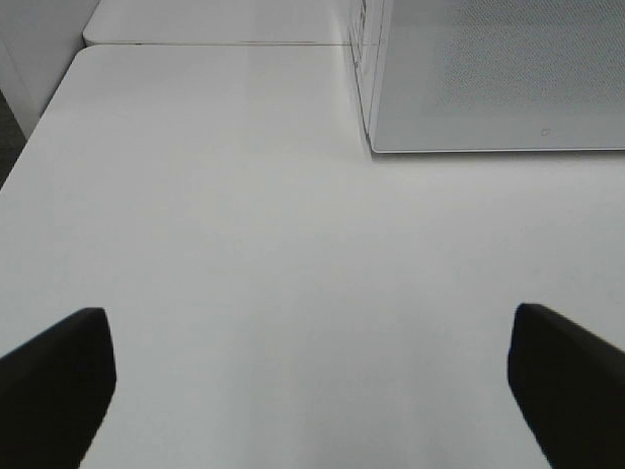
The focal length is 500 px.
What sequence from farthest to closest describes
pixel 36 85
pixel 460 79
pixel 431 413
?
pixel 36 85 → pixel 460 79 → pixel 431 413

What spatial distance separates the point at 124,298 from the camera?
41.5 centimetres

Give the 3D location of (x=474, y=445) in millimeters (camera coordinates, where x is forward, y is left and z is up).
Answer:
(341, -107, -139)

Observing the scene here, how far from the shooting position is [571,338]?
0.100 m

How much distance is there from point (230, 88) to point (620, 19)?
0.403 metres

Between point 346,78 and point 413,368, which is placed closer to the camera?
point 413,368

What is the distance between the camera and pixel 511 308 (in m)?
0.407

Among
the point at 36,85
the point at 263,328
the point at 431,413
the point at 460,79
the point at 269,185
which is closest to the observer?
the point at 431,413

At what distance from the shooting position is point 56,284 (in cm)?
42.4

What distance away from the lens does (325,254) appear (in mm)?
442

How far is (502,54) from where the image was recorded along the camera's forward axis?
0.425 metres

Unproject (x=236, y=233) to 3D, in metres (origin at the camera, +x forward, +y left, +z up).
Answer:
(0.459, 0.070, 0.001)

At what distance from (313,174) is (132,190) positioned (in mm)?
181

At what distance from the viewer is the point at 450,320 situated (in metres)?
0.400

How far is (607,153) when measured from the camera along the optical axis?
52.0 centimetres

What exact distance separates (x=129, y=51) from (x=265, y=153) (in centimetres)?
28.2

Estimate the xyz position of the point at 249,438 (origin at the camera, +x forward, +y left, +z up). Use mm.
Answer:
(344, 42, -136)

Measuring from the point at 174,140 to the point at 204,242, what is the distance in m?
0.153

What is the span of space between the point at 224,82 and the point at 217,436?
0.422 meters

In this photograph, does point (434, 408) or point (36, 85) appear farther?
point (36, 85)

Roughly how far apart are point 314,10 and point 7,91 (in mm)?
417

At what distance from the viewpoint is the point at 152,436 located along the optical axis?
0.346 m

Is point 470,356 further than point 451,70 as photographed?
No
